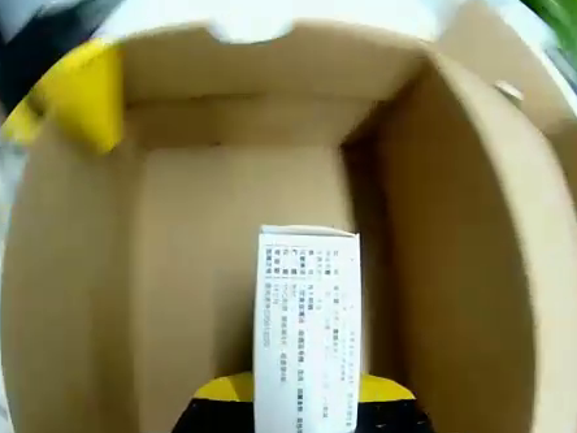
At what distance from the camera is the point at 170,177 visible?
0.156 m

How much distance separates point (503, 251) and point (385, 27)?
9.6 centimetres

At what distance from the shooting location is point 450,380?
9.0 centimetres

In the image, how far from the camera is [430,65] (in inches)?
3.85

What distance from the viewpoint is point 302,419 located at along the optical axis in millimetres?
54

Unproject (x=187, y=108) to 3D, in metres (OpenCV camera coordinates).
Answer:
(-0.051, -0.056, 0.126)

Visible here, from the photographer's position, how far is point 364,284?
0.466ft

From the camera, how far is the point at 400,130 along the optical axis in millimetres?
133

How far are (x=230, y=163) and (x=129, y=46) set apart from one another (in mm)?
94

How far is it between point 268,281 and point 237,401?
0.045 m

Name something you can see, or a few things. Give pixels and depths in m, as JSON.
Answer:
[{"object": "box", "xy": [207, 220], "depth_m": 0.149}, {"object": "packet", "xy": [306, 324], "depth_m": 0.063}]

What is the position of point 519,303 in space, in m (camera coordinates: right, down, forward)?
(0.079, 0.027, 0.065)

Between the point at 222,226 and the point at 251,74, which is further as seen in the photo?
the point at 222,226

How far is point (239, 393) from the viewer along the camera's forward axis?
7.7 centimetres

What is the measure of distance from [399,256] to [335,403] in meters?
0.102

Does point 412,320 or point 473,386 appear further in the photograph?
point 412,320

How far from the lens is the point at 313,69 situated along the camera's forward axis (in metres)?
0.107

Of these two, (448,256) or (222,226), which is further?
(222,226)
